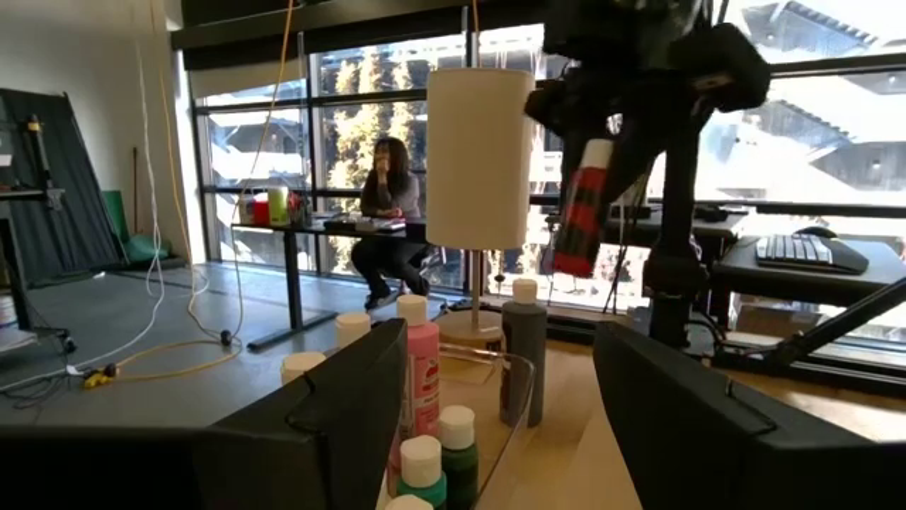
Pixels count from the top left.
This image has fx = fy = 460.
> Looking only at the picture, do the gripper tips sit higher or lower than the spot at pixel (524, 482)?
higher
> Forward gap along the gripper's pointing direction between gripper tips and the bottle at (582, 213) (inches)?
approx. 8.8 inches
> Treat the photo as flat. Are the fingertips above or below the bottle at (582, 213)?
below
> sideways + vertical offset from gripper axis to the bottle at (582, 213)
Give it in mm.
right 78 millimetres and down 25 millimetres
